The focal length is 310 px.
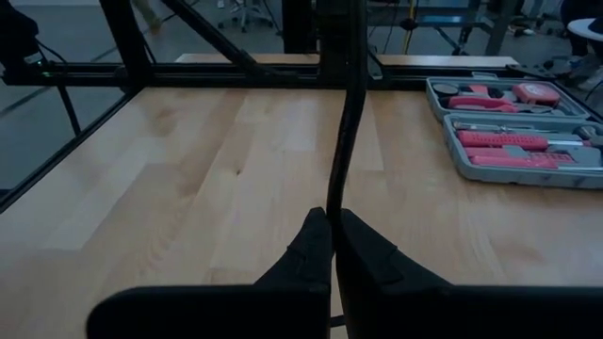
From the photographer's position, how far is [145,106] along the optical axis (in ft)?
1.667

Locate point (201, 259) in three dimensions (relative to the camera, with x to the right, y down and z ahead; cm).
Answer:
(-9.4, 8.0, 27.8)

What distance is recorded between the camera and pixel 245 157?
1.295ft

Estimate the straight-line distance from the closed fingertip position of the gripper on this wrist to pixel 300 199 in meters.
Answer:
0.227

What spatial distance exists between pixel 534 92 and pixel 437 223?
1.049 feet

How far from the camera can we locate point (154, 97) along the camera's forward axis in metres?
0.536

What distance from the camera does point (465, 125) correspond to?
408mm

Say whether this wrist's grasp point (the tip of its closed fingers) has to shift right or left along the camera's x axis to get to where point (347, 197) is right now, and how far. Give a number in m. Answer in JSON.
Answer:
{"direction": "right", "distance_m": 0.036}

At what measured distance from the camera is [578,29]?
4.281 feet

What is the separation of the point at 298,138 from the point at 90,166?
0.879 ft

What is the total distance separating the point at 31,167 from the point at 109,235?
1.791 m

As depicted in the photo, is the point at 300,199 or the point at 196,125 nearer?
the point at 300,199

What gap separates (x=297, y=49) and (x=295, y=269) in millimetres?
900

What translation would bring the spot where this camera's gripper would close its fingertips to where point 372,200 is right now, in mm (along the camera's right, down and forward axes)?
(63, 12, 223)

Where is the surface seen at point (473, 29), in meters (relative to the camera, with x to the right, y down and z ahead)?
(1.555, -1.306, 2.796)

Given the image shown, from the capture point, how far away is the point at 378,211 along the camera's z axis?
0.320m

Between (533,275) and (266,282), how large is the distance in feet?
0.957

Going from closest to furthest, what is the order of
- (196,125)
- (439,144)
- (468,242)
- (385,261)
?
(385,261) → (468,242) → (439,144) → (196,125)

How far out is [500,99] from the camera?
0.462 metres

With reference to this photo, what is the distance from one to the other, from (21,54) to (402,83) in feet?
2.305

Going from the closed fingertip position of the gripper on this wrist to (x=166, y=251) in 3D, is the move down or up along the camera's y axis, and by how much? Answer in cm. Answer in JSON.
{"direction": "down", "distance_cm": 5.6}

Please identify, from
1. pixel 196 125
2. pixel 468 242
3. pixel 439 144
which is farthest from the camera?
pixel 196 125

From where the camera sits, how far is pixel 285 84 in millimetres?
548

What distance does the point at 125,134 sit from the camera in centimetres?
44.4

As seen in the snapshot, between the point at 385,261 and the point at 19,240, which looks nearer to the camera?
the point at 385,261

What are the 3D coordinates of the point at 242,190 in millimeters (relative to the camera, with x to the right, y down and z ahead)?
(-70, 22, 347)

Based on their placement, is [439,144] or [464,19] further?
[464,19]
